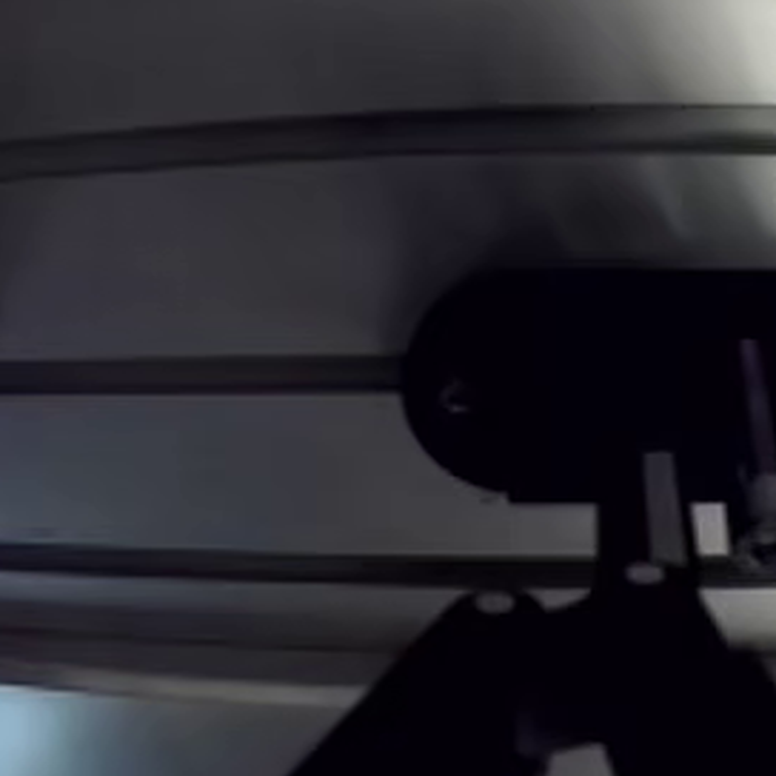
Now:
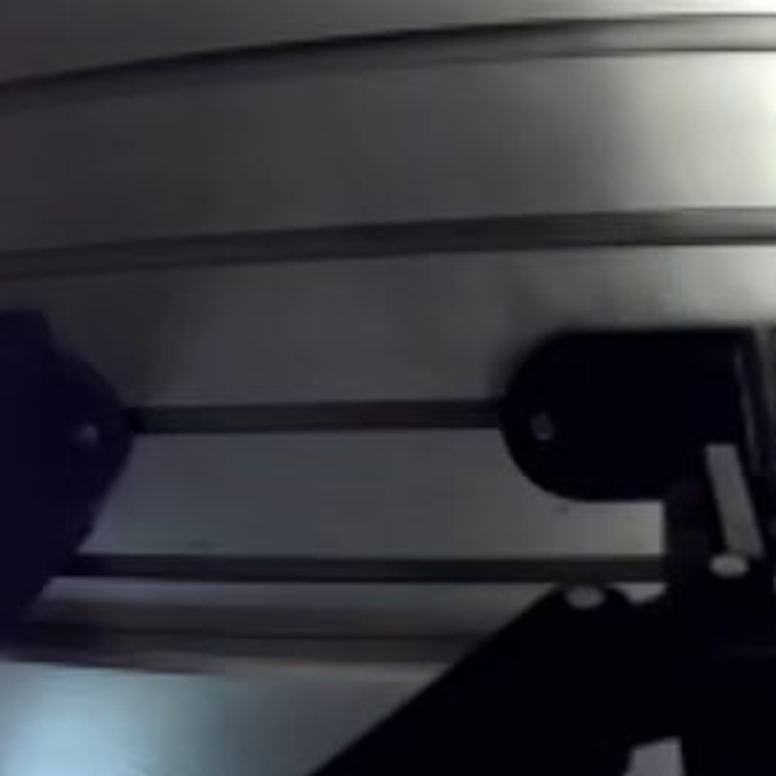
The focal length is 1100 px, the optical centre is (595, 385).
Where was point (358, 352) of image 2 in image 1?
[220, 291]
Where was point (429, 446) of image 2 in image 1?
[314, 414]
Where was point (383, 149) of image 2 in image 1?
[251, 21]
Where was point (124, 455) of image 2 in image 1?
out of view
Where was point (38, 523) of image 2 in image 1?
out of view
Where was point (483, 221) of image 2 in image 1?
[384, 117]
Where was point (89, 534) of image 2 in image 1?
out of view
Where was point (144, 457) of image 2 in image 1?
out of view
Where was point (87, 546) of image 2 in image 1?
out of view
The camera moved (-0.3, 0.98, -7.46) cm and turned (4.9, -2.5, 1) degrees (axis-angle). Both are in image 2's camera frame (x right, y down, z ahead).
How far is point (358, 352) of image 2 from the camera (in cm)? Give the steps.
In image 1: (220, 291)
Lens distortion: too large to triangulate
Depth by eye ≈ 29.5 cm
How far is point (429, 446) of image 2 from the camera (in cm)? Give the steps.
In image 1: (314, 414)
Lens distortion: small
Without the rotation = (314, 414) rotated by (-4.9, 2.5, -1) degrees = (364, 512)
Parallax in y = 512 - 446 = 66 px
Pixels from centre = 512 - 385 = 127 px
Depth = (focal length * move down - pixels from centre * move ahead) / parallax = (1100 * 0.98 - 127 * (-7.46)) / 66 = (1078 - (-947.42)) / 66 = 2025.42 / 66 = 30.7 cm
